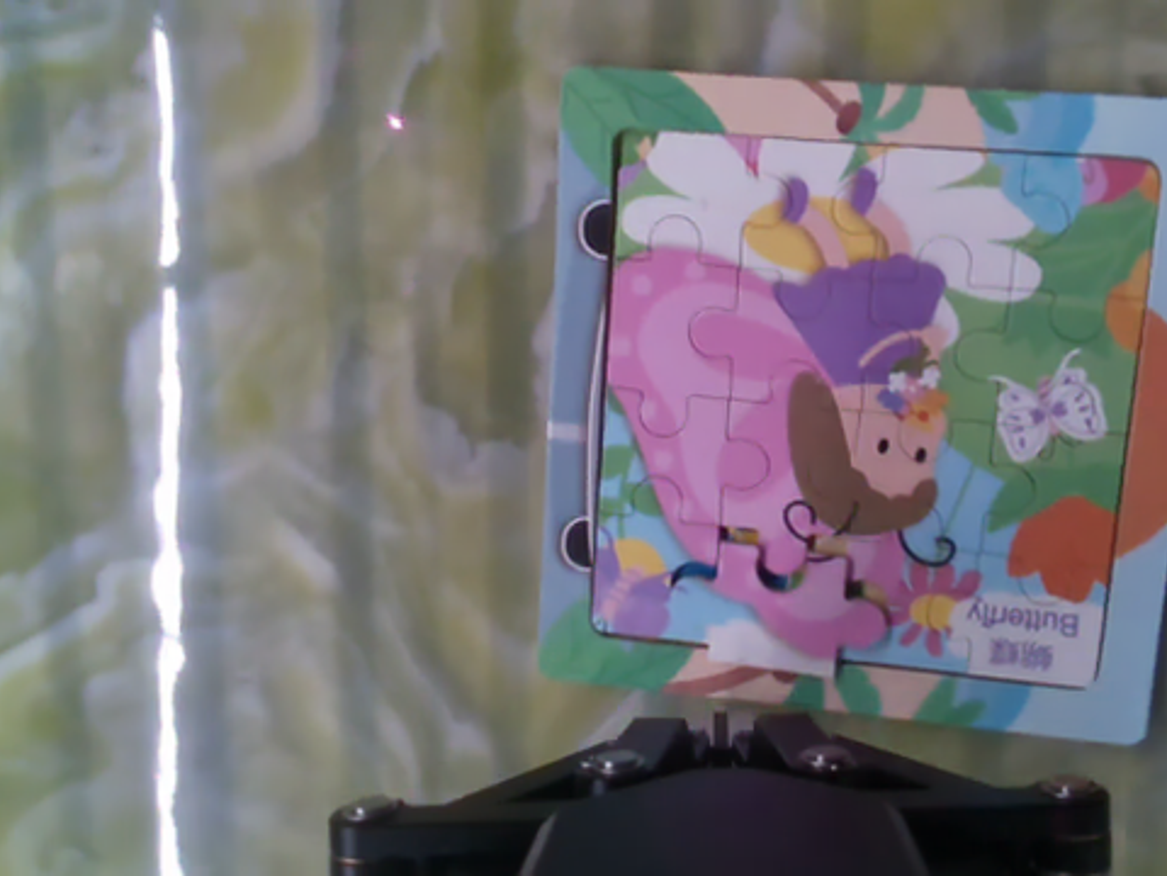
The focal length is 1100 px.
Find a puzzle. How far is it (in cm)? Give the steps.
Location: (888, 375)
Endpoints: (865, 677), (897, 89)
Apparent size = sqrt((897 - 865)^2 + (677 - 89)^2) = 589 px
Real size: about 13.8 cm
Depth = focal length * real size / apparent size = 1100 * 13.8 / 589 = 25.8 cm
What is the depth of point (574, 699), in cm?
28.1
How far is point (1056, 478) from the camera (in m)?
0.26
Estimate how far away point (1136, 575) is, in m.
0.26
